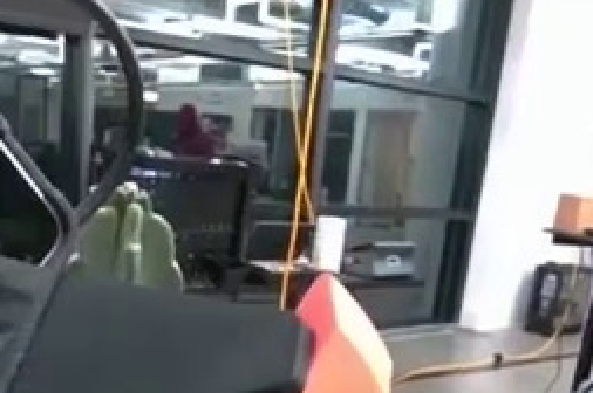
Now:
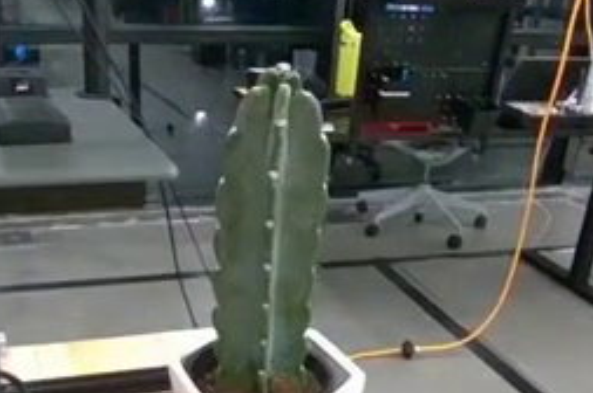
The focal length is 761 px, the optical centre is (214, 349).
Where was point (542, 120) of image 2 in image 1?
[283, 276]
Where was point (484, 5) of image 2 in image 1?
[224, 175]
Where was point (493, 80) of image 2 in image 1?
[237, 241]
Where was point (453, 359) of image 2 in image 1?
out of view
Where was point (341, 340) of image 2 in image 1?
out of view
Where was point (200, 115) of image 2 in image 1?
out of view
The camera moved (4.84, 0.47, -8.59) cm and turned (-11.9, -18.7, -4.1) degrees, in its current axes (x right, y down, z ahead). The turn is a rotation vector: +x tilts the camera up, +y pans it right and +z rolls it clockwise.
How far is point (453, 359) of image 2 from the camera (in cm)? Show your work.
In image 1: out of view, so can't triangulate
Estimated depth ≈ 265.3 cm
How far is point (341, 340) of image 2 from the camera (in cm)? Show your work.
In image 1: out of view, so can't triangulate
Estimated depth ≈ 274.8 cm
